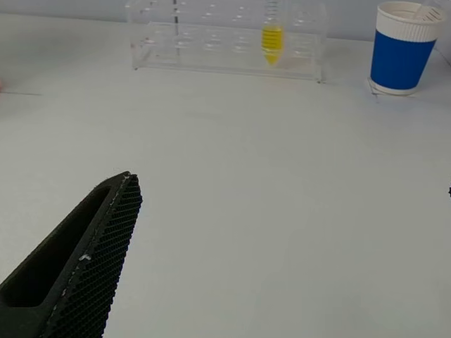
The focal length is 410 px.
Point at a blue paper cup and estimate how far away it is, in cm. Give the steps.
Position in the image: (405, 38)
Opposite edges: (400, 94), (413, 2)
Apparent size = sqrt((413 - 400)^2 + (94 - 2)^2) = 93 px
Actual size ≈ 11.0 cm
Depth = focal length * actual size / apparent size = 410 * 11.0 / 93 = 48.5 cm
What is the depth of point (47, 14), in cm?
65.2
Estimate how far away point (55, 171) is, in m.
0.34
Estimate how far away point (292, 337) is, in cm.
23.6
